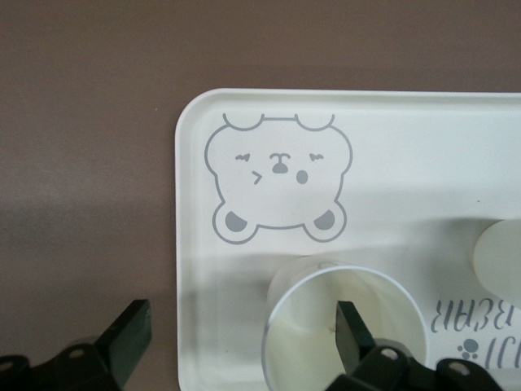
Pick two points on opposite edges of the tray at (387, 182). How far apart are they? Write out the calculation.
Physical span ≈ 21.5 cm
Edge pixels: (177, 239), (475, 239)
Apparent span = 475 − 177 = 298 px
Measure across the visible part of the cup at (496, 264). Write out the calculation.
Physical span ≈ 5.1 cm
Edge pixels: (496, 222), (496, 295)
Apparent span = 295 − 222 = 73 px
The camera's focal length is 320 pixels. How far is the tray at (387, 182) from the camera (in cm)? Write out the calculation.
Distance = focal length × physical span ÷ apparent span = 320 × 21.5 ÷ 298 = 23.1 cm
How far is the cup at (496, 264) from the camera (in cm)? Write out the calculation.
Distance = focal length × physical span ÷ apparent span = 320 × 5.1 ÷ 73 = 22.4 cm
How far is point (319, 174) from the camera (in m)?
0.223
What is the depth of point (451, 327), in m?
0.230
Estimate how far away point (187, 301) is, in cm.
21.4
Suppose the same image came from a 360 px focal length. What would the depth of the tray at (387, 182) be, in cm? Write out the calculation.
Distance = focal length × physical span ÷ apparent span = 360 × 21.5 ÷ 298 = 26.0 cm
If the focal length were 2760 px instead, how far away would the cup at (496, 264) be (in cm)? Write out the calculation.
Distance = focal length × physical span ÷ apparent span = 2760 × 5.1 ÷ 73 = 192.8 cm
